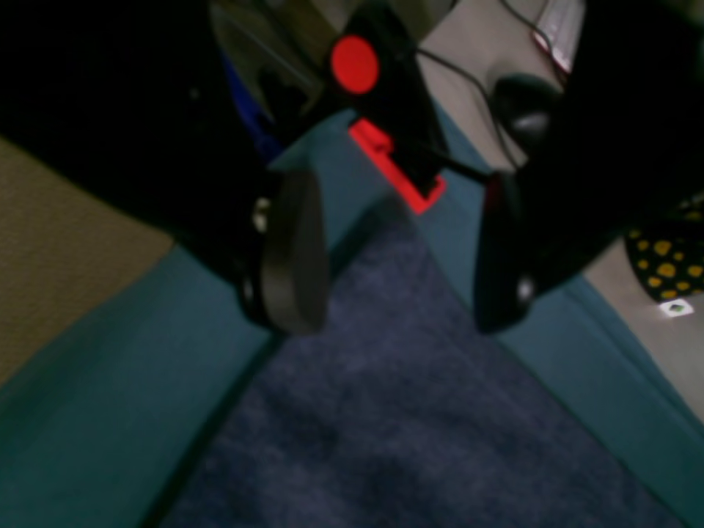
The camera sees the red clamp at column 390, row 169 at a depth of twenty centimetres.
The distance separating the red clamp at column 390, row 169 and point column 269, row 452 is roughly fourteen centimetres.
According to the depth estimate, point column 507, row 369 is twenty centimetres from the camera.
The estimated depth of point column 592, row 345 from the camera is twenty-six centimetres.
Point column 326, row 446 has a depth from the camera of thirteen centimetres.
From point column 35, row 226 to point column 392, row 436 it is seventy-nine centimetres.
